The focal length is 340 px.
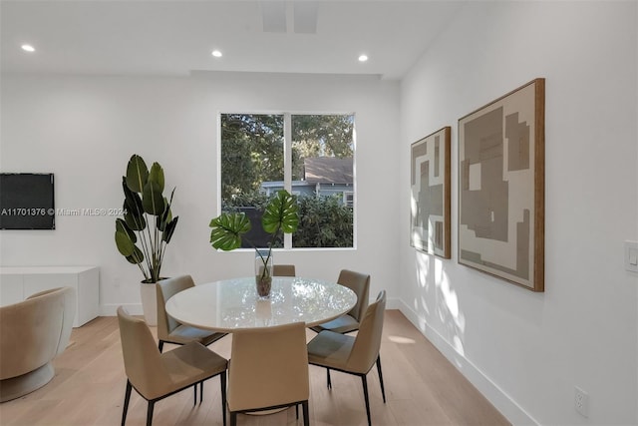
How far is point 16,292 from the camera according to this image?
3676mm

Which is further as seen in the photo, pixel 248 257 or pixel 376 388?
pixel 248 257

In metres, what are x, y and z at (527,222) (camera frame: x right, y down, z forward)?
(1.17, 0.06, 1.88)

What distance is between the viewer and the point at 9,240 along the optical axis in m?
4.06

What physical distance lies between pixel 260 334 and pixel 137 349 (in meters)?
0.66

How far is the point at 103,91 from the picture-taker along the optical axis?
4094 mm

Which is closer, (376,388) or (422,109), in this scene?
(376,388)

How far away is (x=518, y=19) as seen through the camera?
6.64 feet

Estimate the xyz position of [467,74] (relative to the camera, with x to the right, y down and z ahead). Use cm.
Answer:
(115, -107, 260)

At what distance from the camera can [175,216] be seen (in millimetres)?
4023

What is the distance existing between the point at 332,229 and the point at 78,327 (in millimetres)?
3138

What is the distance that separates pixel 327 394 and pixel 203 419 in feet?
2.73

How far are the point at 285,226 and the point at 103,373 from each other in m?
1.98

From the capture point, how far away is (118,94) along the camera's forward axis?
411 cm

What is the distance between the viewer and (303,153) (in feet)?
14.5

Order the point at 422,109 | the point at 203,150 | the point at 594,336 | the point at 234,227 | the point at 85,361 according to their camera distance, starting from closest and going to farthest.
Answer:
the point at 594,336 → the point at 234,227 → the point at 85,361 → the point at 422,109 → the point at 203,150

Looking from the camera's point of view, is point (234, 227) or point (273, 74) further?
point (273, 74)

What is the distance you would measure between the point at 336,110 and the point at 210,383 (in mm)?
3325

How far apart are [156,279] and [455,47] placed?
148 inches

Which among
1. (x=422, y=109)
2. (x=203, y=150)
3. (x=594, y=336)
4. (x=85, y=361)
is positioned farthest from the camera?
(x=203, y=150)

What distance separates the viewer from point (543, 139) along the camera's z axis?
1782mm

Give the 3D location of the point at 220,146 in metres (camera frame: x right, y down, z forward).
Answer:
(-1.27, -0.86, 4.34)

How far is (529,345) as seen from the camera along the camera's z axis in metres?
1.93
